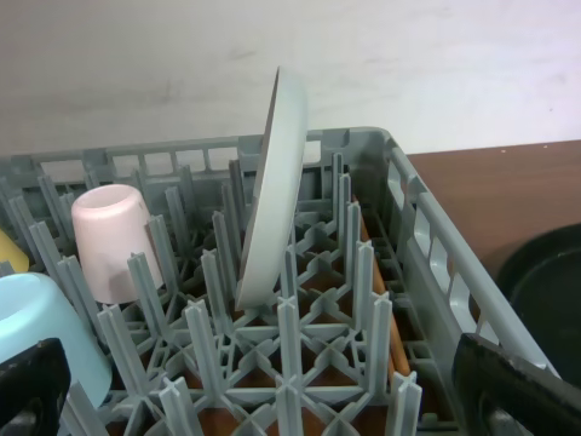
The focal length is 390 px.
Q1. how far is the light-blue cup at x=16, y=313 away from the gripper tips
a: 69.3 cm b: 17.5 cm c: 137.7 cm d: 34.8 cm
A1. b

